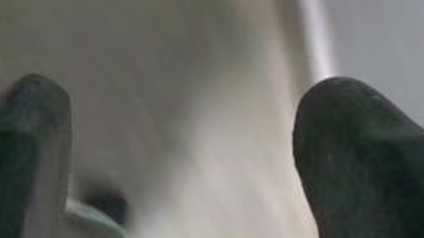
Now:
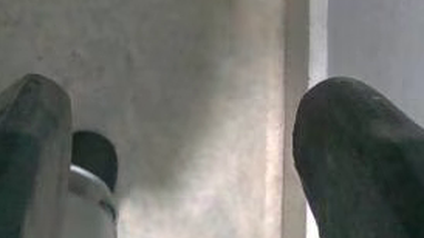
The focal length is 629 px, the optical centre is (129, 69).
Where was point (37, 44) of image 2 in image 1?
[41, 64]
